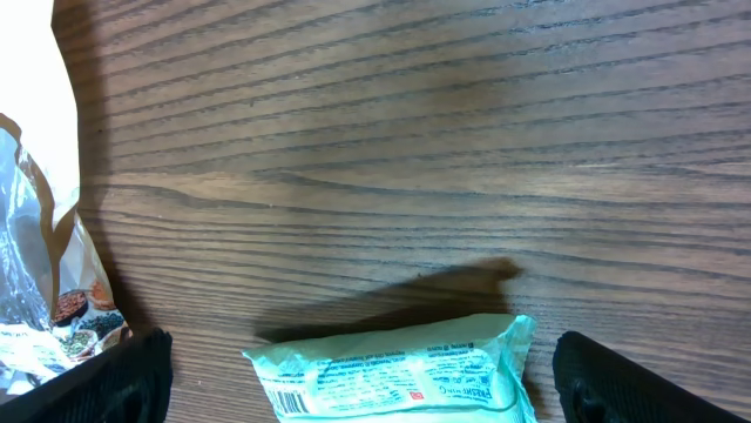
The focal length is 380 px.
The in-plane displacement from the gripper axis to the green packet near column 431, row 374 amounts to 0.02 meters to the right and 0.04 meters down.
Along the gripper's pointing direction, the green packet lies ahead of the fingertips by 0.03 meters.
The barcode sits 0.09 meters from the gripper's fingertips.
